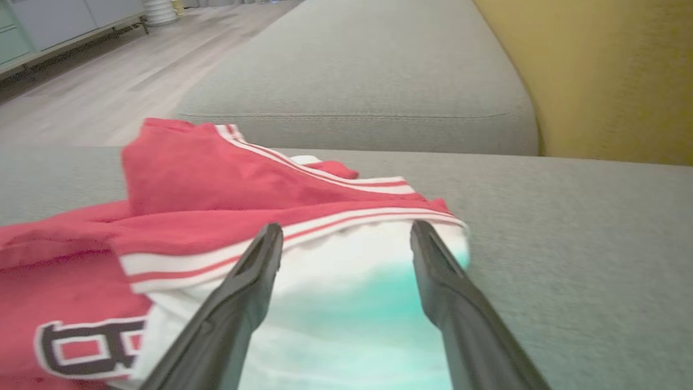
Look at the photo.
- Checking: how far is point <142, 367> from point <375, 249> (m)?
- 0.100 metres
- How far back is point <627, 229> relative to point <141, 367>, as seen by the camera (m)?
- 0.069 metres
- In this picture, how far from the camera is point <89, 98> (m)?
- 1.557 metres
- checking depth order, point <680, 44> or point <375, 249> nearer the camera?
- Point <375, 249>
